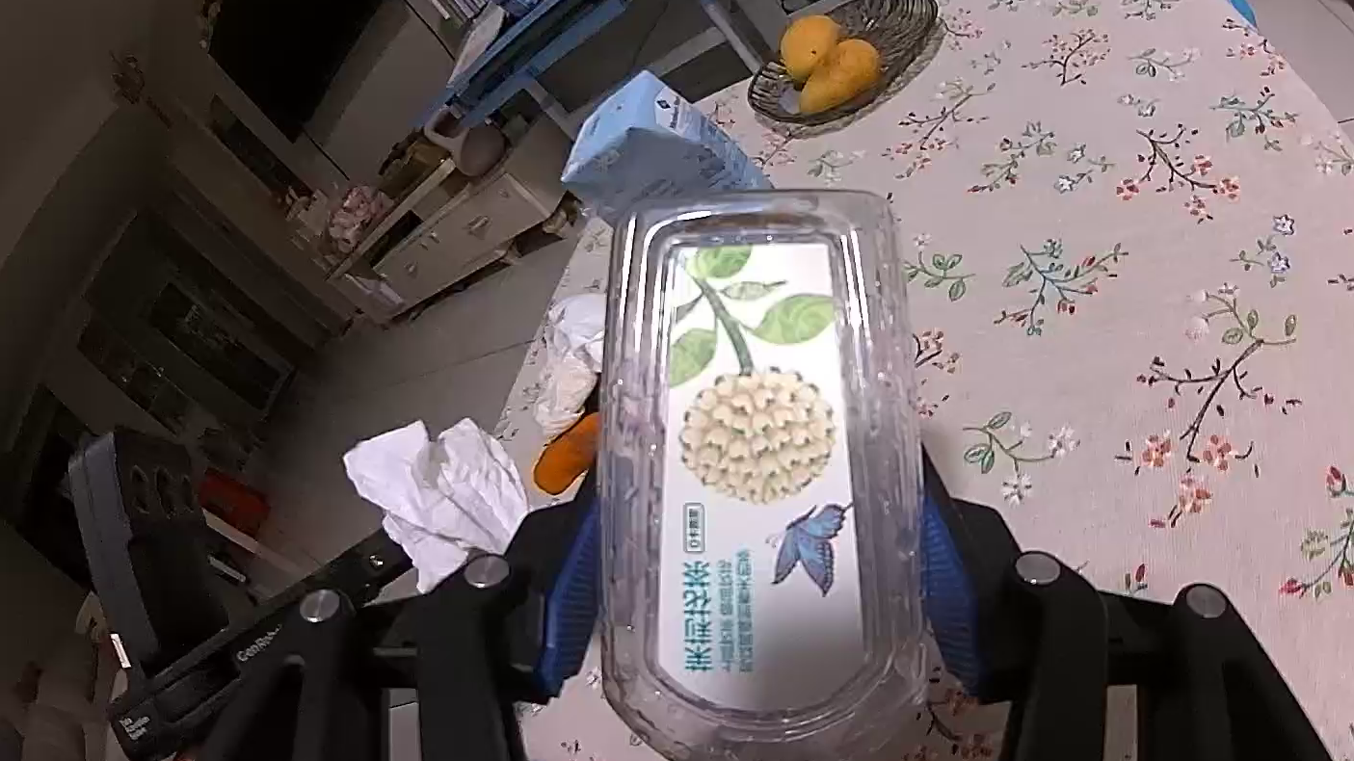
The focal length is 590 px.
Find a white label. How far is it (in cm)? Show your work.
Location: (759, 545)
Endpoints: (664, 476), (850, 476)
Apparent size = 850 - 664 = 186 px
Real size ≈ 3.0 cm
Distance from the camera = focal length * real size / apparent size = 590 * 3.0 / 186 = 9.5 cm
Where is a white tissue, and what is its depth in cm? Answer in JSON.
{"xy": [454, 497], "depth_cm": 14.7}
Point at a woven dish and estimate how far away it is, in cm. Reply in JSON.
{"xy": [898, 23], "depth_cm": 38.8}
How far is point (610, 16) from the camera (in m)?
1.013
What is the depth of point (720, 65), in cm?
145.8
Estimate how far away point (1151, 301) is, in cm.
17.1
